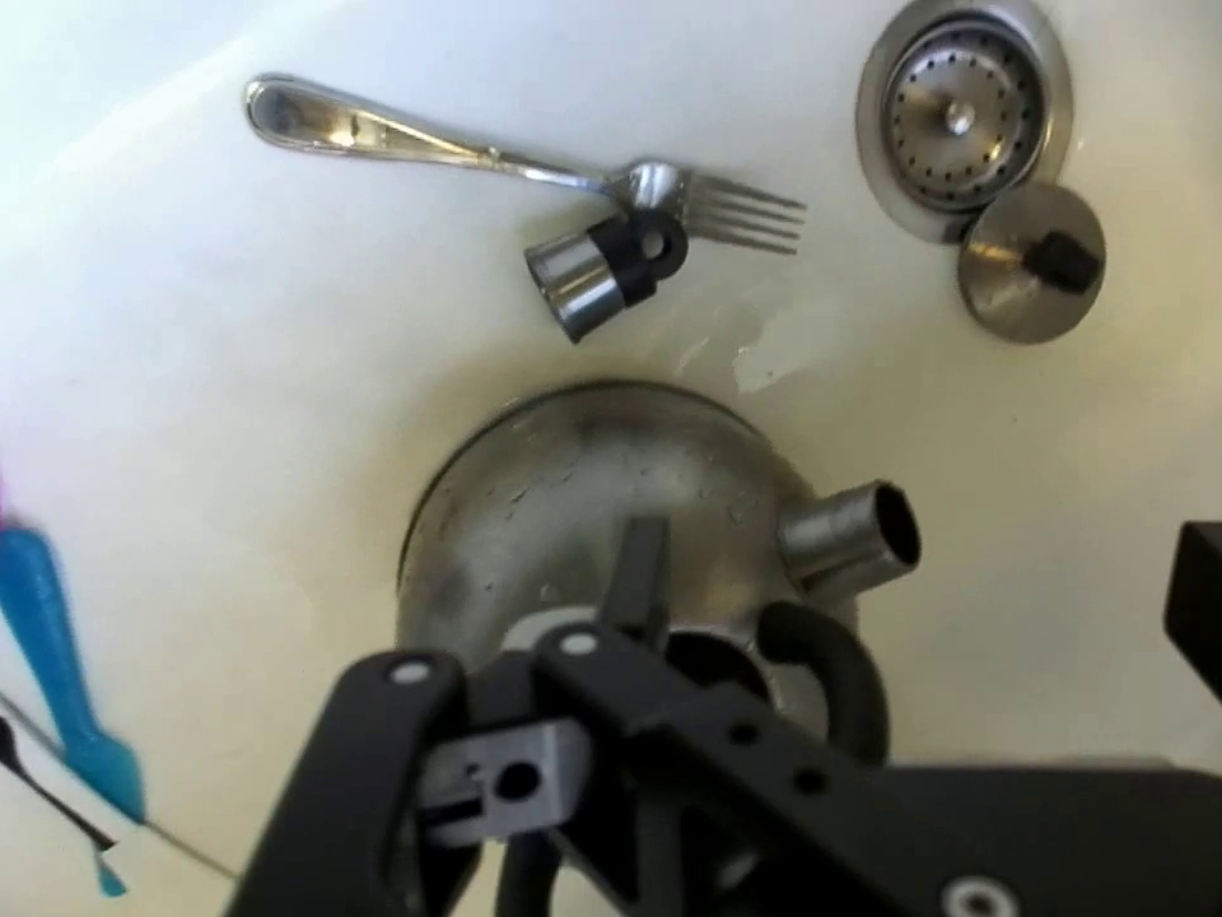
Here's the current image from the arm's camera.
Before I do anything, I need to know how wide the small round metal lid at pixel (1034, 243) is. 70 mm
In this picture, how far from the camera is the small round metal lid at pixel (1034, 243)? 440 mm
